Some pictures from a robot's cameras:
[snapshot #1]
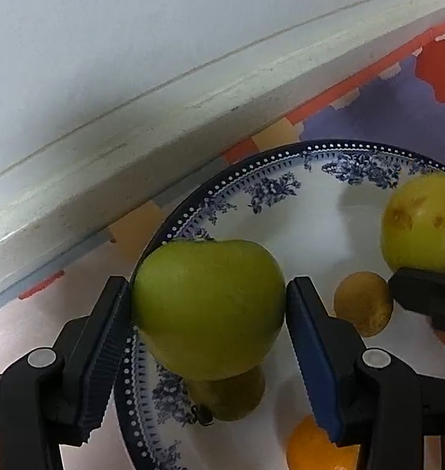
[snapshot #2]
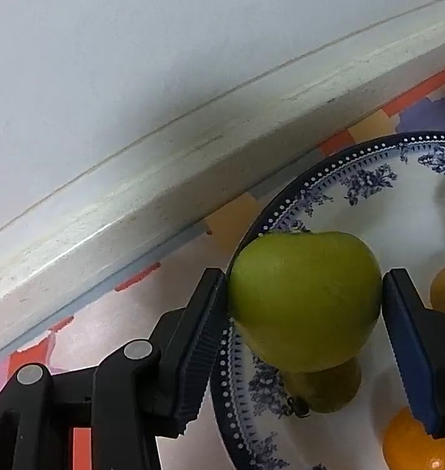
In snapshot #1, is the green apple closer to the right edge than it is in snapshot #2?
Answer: no
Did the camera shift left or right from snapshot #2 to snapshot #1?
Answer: right
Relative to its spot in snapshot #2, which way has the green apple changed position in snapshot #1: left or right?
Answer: left
